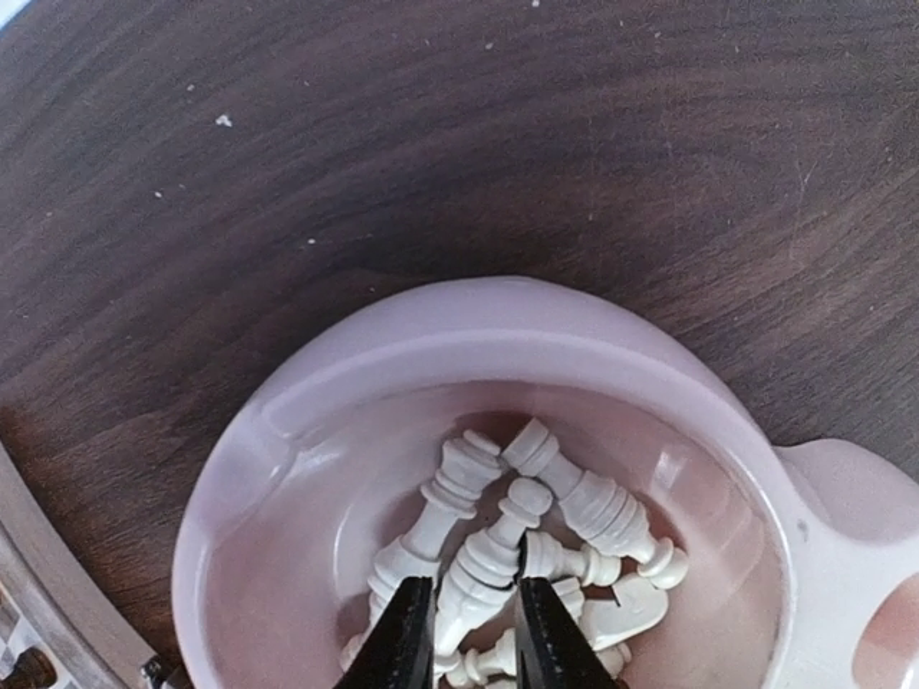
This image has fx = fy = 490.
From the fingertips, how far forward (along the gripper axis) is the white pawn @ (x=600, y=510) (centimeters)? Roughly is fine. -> 2 centimeters
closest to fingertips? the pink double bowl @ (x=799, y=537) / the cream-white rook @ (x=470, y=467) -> the cream-white rook
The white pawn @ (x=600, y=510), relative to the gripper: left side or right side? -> right
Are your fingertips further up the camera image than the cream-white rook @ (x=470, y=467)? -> no
